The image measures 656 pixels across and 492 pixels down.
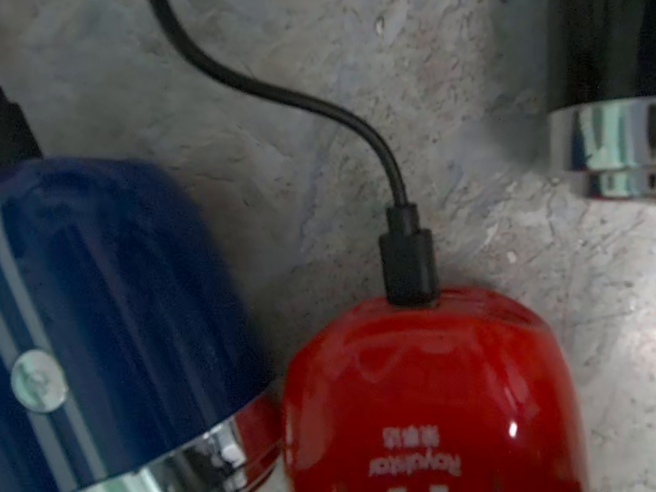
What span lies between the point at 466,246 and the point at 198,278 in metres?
0.05

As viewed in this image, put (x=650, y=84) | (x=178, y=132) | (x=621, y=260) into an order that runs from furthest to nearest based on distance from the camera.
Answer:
(x=178, y=132) → (x=621, y=260) → (x=650, y=84)

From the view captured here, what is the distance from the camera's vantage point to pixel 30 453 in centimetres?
10.3

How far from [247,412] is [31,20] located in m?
0.09

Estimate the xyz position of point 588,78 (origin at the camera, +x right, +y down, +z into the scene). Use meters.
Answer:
(0.040, -0.024, 0.072)

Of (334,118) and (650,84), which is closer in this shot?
(650,84)

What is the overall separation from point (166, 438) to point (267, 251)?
3.9 centimetres

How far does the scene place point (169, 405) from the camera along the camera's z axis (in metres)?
0.10

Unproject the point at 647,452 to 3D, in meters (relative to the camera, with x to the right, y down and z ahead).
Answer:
(0.069, 0.042, 0.100)

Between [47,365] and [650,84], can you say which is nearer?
[650,84]

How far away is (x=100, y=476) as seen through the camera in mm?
99

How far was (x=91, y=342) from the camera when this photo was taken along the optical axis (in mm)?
98

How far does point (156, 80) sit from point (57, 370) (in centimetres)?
5.8

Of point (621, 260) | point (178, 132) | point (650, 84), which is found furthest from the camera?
point (178, 132)

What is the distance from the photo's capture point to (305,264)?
117mm

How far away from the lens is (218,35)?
11.5cm

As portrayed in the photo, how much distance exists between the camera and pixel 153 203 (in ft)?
0.34

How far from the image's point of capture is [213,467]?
0.329 feet

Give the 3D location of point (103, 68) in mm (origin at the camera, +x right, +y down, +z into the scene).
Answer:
(-47, -37, 124)

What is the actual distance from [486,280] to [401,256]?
2.3 cm

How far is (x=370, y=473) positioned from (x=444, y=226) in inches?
1.89

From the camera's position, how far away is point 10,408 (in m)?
0.10
